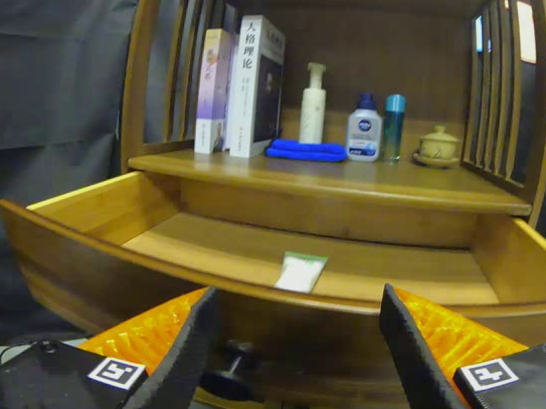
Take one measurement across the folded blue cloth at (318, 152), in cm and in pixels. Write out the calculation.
True size ≈ 13.5 cm
Edge pixels: (267, 147), (347, 155)
Apparent size = √((347 - 267)² + (155 - 147)²) = 80 px
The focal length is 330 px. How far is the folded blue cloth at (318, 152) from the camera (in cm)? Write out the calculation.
Depth = focal length · true size / apparent size = 330 · 13.5 / 80 = 55.7 cm
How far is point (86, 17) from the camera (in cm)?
79.0
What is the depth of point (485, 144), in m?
0.535
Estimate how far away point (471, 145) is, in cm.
61.0
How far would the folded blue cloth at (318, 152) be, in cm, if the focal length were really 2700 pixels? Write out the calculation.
Depth = focal length · true size / apparent size = 2700 · 13.5 / 80 = 455.6 cm
